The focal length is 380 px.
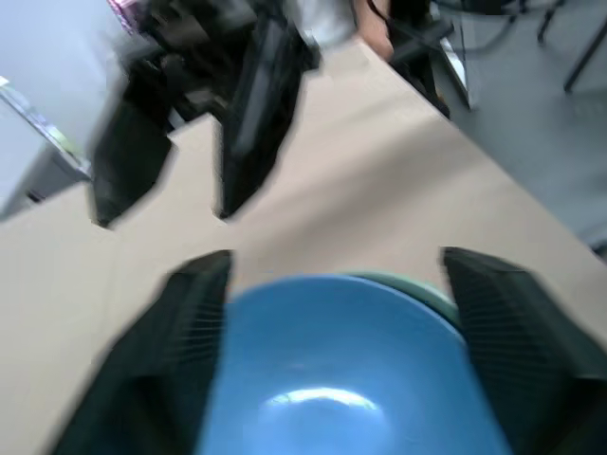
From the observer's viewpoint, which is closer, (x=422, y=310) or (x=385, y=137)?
(x=422, y=310)

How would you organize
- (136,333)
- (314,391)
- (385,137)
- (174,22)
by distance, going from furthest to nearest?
(385,137), (314,391), (174,22), (136,333)

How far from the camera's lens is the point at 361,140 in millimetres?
392

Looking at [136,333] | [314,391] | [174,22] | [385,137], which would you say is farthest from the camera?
[385,137]

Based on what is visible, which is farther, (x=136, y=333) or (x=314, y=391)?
(x=314, y=391)

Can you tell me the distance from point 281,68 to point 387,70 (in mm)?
374

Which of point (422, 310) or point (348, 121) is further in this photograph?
point (348, 121)

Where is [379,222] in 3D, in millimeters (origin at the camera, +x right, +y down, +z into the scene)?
(62, -5, 312)

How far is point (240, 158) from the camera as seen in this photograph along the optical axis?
115 millimetres

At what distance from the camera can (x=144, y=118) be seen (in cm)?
15.2

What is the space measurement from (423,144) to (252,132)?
0.271m

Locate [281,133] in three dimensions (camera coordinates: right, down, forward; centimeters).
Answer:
(-0.9, -3.6, 14.1)

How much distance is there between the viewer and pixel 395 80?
1.448 ft

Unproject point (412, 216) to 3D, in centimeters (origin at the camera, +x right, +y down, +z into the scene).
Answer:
(8.6, -1.0, 30.4)

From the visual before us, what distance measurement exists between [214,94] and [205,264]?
9.4 centimetres

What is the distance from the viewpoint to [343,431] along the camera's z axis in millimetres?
185

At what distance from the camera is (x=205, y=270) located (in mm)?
81

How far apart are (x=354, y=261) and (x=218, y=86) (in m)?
0.182

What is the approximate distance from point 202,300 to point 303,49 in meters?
0.115

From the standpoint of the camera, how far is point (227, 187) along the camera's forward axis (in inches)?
4.71

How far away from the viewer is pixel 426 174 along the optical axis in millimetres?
326

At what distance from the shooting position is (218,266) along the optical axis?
0.086 meters

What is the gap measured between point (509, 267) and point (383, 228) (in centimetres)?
22.8
